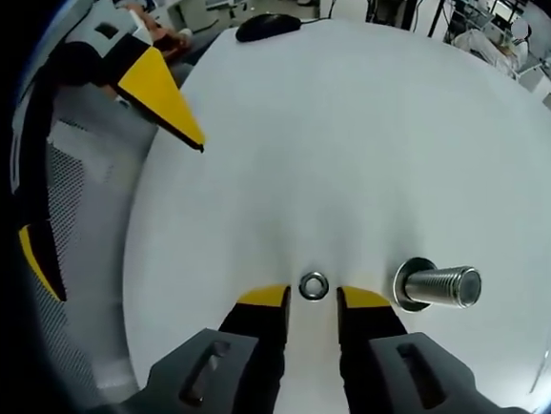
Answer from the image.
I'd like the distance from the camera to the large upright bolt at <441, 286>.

6.9 cm.

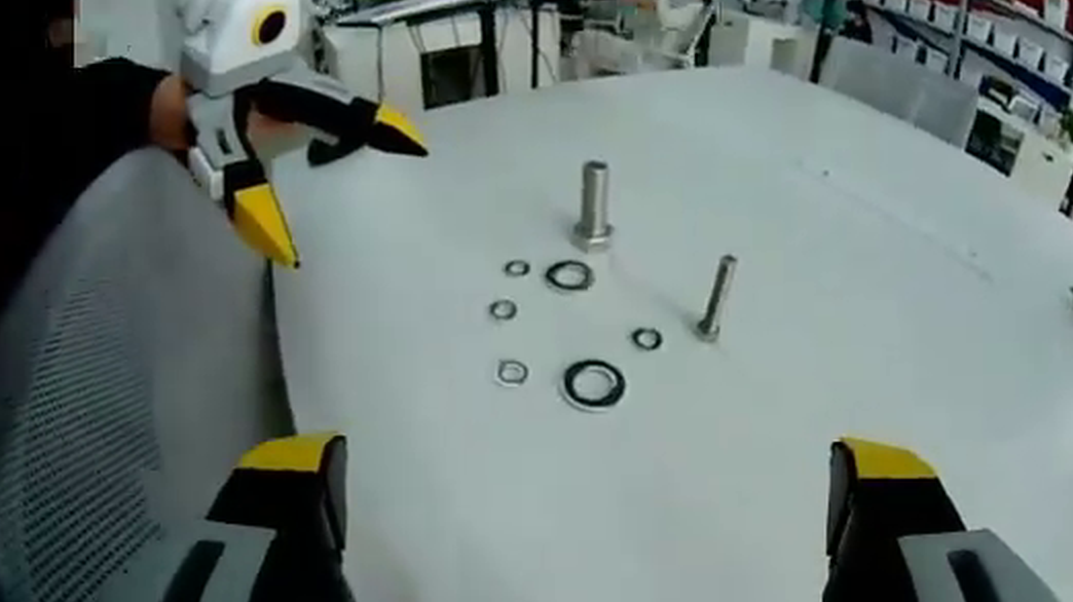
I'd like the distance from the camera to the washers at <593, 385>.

23.4 cm.

